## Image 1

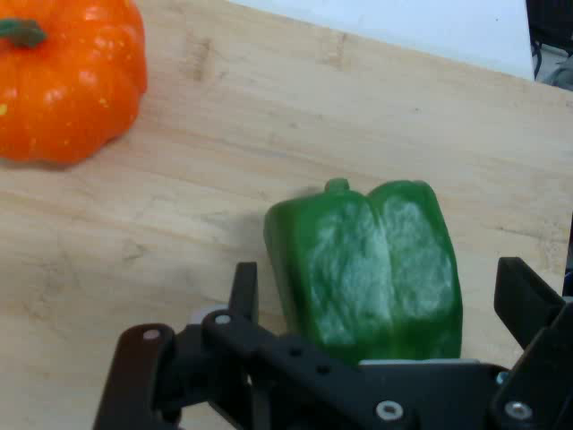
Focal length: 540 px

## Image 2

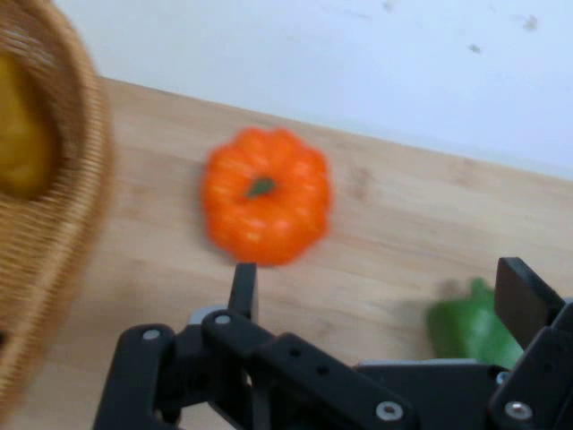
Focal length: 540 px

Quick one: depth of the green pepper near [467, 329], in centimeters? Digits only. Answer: 26.4
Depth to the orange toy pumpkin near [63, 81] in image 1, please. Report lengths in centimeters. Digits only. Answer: 19.9
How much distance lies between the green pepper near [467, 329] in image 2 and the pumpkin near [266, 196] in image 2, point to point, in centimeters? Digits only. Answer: 12.4
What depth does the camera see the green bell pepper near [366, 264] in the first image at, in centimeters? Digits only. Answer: 17.9
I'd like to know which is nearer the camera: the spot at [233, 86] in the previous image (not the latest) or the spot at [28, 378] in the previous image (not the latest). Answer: spot at [28, 378] in the previous image (not the latest)
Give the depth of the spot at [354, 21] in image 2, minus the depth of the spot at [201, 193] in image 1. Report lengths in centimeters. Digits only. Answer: 15.3
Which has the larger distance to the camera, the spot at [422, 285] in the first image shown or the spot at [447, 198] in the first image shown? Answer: spot at [447, 198] in the first image shown
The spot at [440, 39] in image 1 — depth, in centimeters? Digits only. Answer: 29.5
